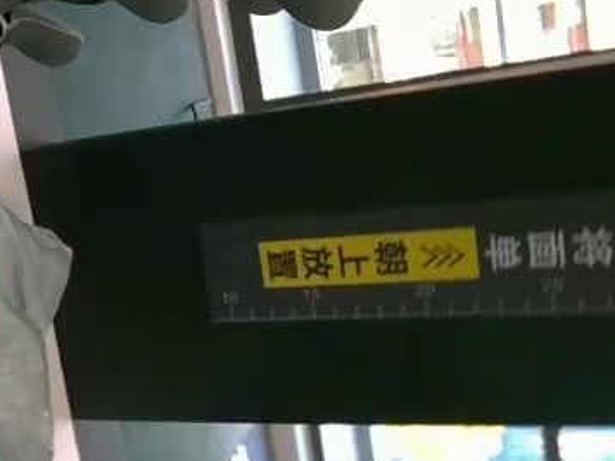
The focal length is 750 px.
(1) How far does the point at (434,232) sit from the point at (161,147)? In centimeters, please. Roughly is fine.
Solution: 13cm
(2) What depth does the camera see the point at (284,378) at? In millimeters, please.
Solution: 366mm
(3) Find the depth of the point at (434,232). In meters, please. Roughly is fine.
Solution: 0.33m
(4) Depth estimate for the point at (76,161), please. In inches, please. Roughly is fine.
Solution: 15in
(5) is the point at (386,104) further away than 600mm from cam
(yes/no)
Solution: No
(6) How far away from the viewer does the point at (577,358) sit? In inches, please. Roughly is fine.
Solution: 13in
